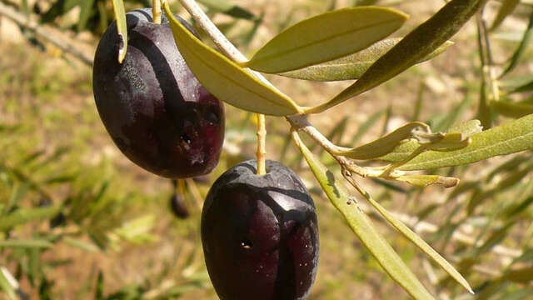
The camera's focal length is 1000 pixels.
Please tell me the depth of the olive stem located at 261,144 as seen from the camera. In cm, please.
16.3

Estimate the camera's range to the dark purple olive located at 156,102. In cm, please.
15.0

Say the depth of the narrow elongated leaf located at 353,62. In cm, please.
14.7

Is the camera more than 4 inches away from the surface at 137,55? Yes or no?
Yes

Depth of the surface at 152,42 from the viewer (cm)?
15.2

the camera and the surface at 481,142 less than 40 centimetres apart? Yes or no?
Yes

